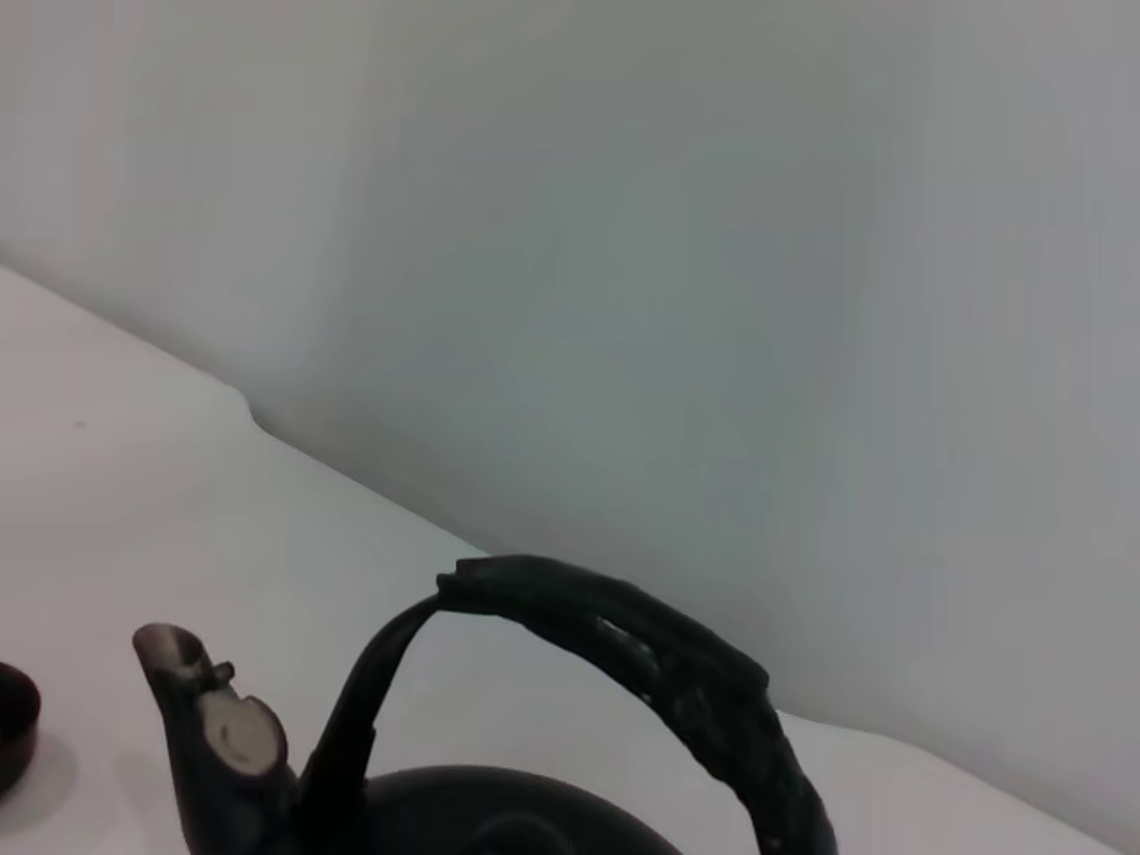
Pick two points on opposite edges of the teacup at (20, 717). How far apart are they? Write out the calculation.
Actual span ~ 3.4 cm
Opposite edges: (20, 670), (20, 779)
Span in the image = 779 - 670 = 109 px
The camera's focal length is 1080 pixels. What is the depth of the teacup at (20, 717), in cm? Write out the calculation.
Distance from the camera = focal length * actual span / span in the image = 1080 * 3.4 / 109 = 33.7 cm
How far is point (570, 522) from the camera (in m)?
0.495
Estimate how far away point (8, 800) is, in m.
0.316
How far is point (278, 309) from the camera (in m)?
0.588
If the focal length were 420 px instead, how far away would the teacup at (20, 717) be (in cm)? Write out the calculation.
Distance from the camera = focal length * actual span / span in the image = 420 * 3.4 / 109 = 13.1 cm
